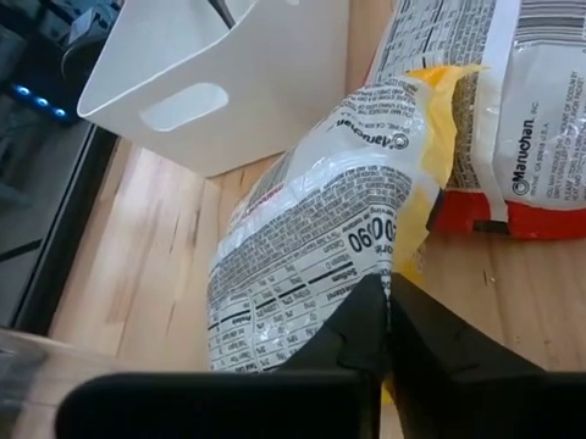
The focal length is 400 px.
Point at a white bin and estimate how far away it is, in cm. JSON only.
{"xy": [210, 92], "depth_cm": 20.4}
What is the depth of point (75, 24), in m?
3.539
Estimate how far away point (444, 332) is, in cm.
7.1
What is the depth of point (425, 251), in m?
0.171
